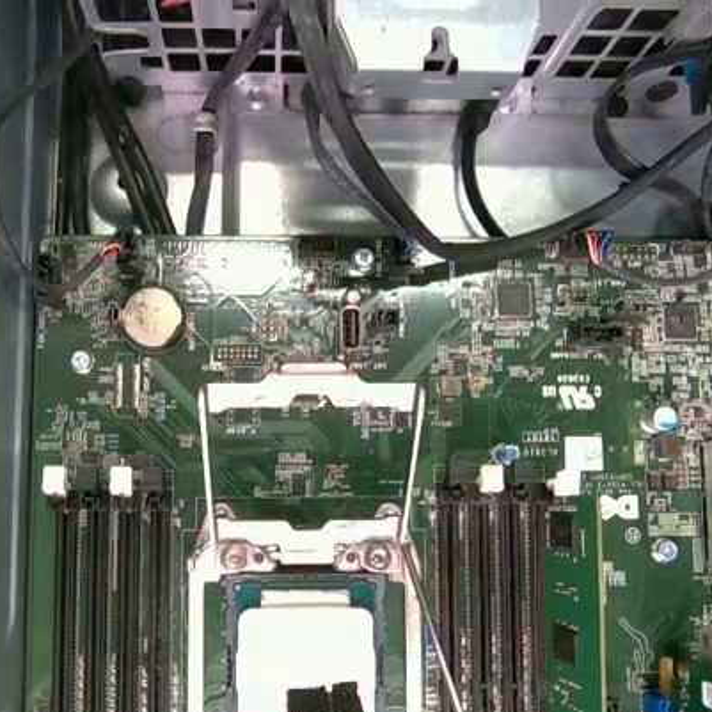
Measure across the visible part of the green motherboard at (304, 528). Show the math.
Real span ≈ 22.6 cm
Endpoints: (31, 528), (708, 530)
Span in the image = √((708 − 31)² + (530 − 528)²) = 677 px
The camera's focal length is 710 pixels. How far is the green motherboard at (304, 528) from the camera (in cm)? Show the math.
Depth = focal length × real span / span in the image = 710 × 22.6 / 677 = 23.7 cm
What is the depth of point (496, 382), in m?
0.238
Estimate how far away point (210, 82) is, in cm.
25.8
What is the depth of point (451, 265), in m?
0.242
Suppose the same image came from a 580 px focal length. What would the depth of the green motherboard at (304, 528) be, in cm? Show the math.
Depth = focal length × real span / span in the image = 580 × 22.6 / 677 = 19.4 cm
